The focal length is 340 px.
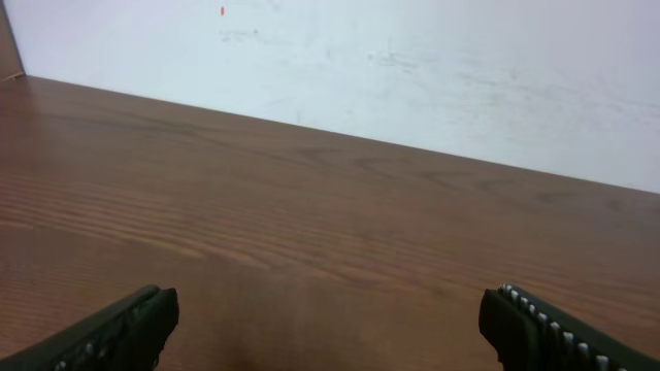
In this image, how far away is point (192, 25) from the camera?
53.3 cm

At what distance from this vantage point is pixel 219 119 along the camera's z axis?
1.885ft

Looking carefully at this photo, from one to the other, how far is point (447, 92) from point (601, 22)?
0.238 metres

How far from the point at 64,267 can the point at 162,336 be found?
0.846ft

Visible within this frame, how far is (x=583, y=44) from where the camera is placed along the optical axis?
513mm

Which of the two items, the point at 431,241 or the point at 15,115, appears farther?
the point at 15,115

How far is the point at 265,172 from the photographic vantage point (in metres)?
0.456

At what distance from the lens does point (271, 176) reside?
0.451 meters

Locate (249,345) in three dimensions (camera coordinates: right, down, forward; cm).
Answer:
(-6.3, 12.0, 25.0)

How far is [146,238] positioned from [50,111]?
0.339 metres

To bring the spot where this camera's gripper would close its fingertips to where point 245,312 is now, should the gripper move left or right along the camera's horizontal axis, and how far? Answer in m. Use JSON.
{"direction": "left", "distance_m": 0.070}

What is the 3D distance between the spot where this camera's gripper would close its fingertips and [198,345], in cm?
19.5

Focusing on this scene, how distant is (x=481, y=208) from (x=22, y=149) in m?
0.600

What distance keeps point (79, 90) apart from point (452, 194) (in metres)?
0.645

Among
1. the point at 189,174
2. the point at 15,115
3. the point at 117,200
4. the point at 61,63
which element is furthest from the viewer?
the point at 61,63

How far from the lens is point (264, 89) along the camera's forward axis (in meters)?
0.580

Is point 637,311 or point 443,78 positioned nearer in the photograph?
point 637,311

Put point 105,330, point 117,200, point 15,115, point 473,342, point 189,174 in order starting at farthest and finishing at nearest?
point 15,115, point 189,174, point 117,200, point 473,342, point 105,330

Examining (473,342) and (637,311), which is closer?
(473,342)

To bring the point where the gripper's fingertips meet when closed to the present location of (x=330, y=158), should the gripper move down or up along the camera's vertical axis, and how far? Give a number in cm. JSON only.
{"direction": "up", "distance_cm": 7.7}

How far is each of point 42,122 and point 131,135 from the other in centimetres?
11.9

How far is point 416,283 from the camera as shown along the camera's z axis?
33.3cm

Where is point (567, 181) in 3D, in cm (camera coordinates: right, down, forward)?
(43.9, -0.7, 62.1)

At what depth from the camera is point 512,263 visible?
1.271 feet

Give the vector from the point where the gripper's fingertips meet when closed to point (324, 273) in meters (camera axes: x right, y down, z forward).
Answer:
(-0.007, 0.051, 0.228)

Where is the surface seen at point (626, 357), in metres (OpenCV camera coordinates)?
(0.054, 0.032, 0.061)

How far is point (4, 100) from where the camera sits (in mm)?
495
